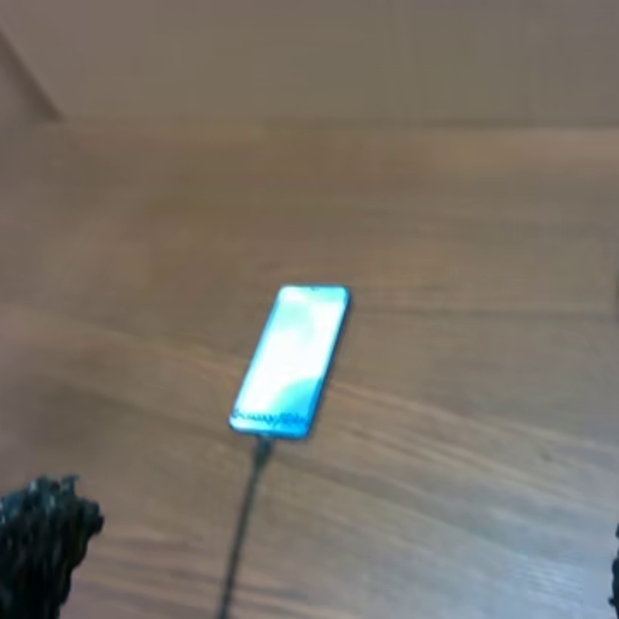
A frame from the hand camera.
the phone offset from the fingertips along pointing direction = 37.2 cm
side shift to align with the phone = left by 6.3 cm
